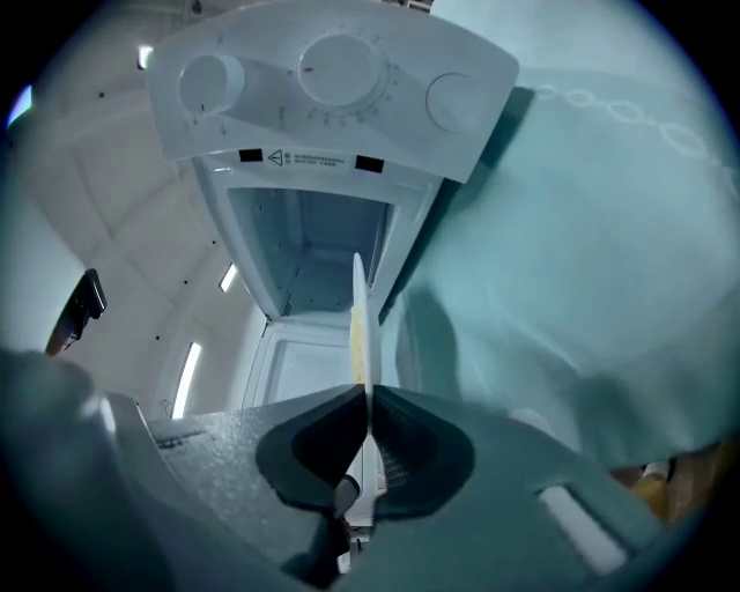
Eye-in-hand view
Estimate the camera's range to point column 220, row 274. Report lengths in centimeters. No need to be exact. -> roughly 282 cm
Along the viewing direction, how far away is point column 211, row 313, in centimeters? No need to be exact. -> roughly 264 cm
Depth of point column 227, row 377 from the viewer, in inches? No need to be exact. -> roughly 100 in
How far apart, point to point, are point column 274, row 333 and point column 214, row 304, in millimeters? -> roughly 3723 mm
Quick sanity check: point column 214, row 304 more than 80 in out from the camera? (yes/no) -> yes
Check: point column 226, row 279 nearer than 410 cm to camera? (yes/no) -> yes
